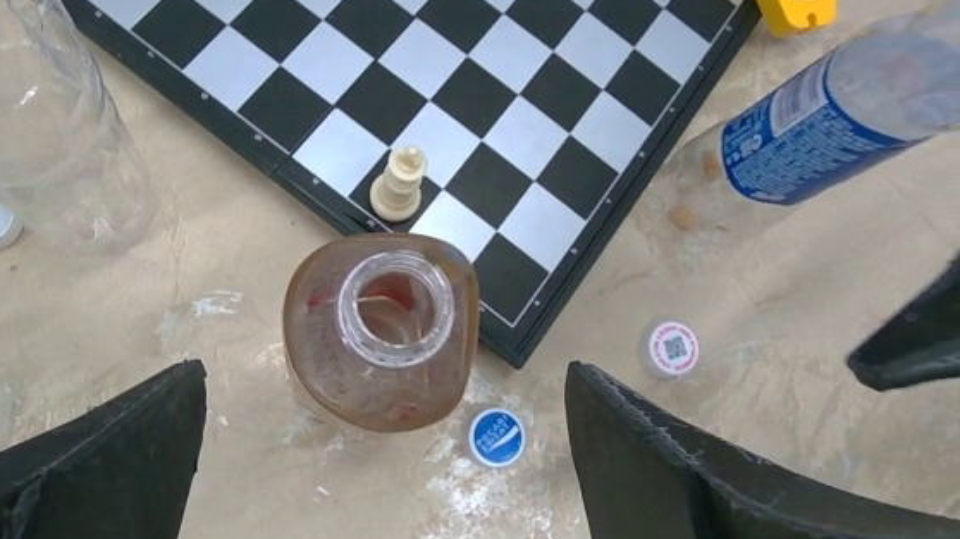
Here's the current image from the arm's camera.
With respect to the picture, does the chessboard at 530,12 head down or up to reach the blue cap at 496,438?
down
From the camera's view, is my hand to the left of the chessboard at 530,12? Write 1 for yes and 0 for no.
1
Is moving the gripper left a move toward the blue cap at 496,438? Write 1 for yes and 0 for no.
0
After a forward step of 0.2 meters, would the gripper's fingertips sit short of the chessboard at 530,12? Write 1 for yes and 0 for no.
1
